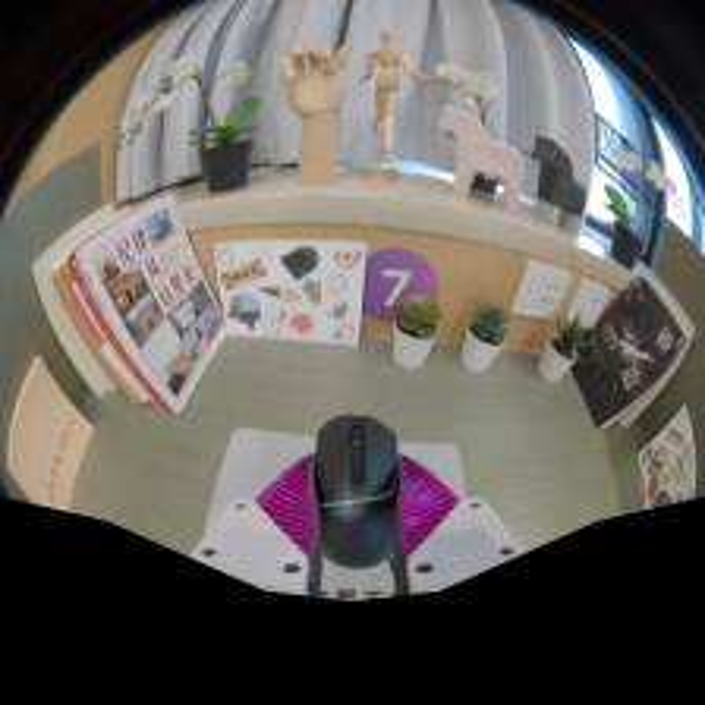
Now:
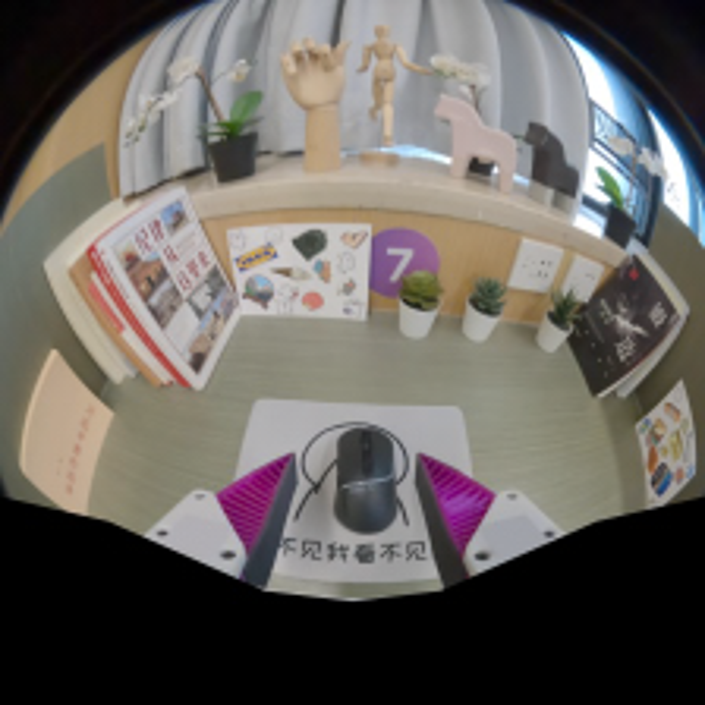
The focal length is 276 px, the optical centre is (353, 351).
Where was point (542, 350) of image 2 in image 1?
[545, 380]
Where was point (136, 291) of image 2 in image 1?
[114, 305]
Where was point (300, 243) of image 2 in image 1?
[290, 262]
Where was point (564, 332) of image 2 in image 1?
[568, 360]
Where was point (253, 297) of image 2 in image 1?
[239, 316]
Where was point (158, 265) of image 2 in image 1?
[139, 278]
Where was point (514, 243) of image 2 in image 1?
[519, 266]
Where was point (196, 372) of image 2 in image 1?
[175, 395]
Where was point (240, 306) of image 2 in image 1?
[226, 325]
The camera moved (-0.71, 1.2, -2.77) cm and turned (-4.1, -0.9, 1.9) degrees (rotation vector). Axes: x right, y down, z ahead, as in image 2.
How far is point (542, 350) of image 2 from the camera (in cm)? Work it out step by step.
Match in image 1: (545, 380)
Lens distortion: too large to triangulate
Depth by eye ≈ 38.8 cm
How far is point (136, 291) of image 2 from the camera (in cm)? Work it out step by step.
Match in image 1: (114, 305)
Lens distortion: too large to triangulate
Depth by eye ≈ 22.2 cm
